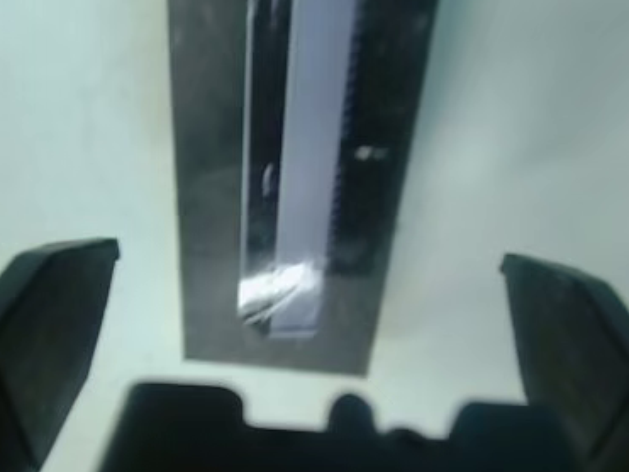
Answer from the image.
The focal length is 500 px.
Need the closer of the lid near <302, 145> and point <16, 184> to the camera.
lid near <302, 145>
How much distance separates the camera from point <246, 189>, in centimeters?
12.8
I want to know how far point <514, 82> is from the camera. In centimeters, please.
14.8
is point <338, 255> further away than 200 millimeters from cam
No.
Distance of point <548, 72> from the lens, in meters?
0.147
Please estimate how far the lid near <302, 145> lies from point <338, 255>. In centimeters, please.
3.1
